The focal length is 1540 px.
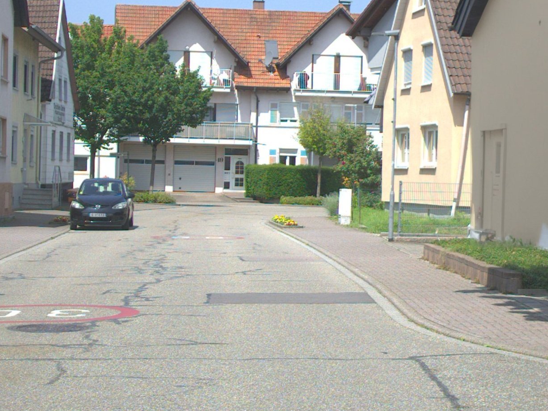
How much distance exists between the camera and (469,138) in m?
48.5

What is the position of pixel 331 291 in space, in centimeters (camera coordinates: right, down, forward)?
(78, 115, 2071)

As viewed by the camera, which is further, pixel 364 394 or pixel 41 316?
pixel 41 316

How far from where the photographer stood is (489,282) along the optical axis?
21659 millimetres

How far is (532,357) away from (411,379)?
6.44 feet

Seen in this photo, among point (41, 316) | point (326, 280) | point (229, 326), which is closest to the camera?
point (229, 326)

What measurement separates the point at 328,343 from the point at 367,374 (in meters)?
2.40

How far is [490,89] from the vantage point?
4828 cm

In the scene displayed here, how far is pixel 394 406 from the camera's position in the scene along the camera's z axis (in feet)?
34.2

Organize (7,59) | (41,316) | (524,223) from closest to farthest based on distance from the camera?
(41,316)
(524,223)
(7,59)

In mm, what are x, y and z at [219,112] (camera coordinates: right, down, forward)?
(-2560, -4359, 72608)

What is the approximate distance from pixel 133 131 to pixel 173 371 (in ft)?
207

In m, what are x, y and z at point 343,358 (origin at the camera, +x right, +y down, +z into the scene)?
(0.59, 1.31, 13.15)

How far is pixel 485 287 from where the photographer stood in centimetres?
2105

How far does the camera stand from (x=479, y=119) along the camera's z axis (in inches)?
1904

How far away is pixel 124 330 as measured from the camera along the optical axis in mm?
15578

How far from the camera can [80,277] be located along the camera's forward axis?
2333 centimetres

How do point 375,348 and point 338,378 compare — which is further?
point 375,348

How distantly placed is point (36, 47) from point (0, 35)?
12973 millimetres

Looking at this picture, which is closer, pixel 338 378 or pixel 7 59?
pixel 338 378

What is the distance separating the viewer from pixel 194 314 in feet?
56.7

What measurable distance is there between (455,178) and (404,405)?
130 feet

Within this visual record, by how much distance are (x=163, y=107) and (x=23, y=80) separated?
23.5 metres
